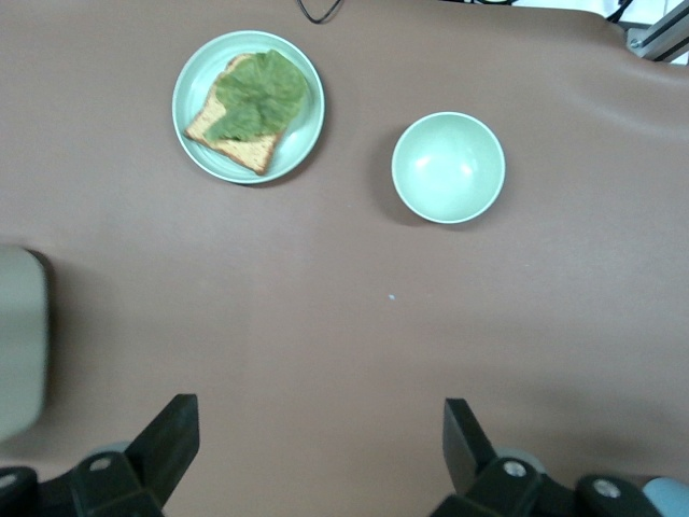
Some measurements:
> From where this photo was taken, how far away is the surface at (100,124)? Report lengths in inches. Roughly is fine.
~22 inches
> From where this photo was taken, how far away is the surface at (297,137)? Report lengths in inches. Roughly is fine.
~22 inches
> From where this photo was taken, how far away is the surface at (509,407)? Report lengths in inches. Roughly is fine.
~22 inches
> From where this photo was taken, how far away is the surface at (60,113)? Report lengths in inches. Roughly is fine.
~23 inches
